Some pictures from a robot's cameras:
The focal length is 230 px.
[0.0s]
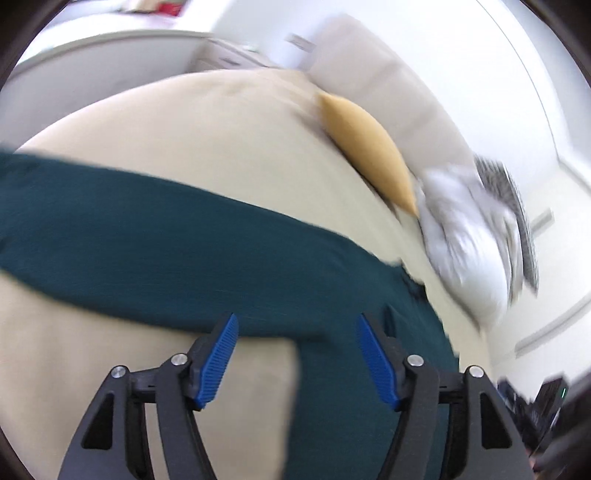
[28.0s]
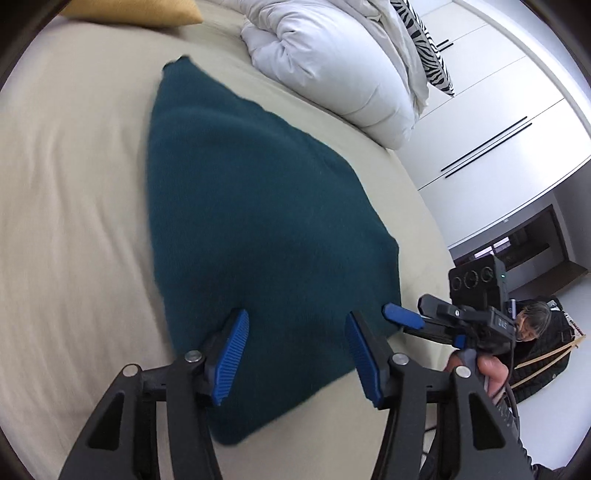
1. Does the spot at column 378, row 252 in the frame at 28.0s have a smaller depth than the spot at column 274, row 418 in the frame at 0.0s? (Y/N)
N
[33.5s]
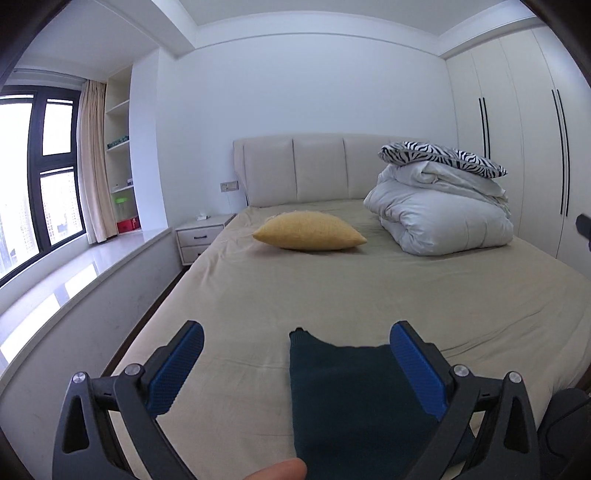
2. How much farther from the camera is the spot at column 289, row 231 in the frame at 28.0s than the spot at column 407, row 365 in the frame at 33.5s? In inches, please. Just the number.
2.5
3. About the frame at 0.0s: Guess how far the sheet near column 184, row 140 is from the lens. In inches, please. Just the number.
7.7
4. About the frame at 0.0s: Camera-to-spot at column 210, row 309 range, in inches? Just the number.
5.2
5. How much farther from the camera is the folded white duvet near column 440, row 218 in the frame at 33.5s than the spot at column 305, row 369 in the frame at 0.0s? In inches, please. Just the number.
20.0
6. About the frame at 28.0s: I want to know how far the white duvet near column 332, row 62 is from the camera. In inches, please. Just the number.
12.2
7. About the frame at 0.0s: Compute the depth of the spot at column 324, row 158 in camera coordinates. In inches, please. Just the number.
16.6
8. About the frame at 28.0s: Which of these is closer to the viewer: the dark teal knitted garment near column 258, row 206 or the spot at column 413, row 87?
dark teal knitted garment near column 258, row 206
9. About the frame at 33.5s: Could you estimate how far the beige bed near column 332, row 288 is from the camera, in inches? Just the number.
23.5
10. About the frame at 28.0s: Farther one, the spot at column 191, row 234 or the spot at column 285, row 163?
spot at column 285, row 163
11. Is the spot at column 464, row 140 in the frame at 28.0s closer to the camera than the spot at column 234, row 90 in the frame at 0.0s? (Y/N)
N
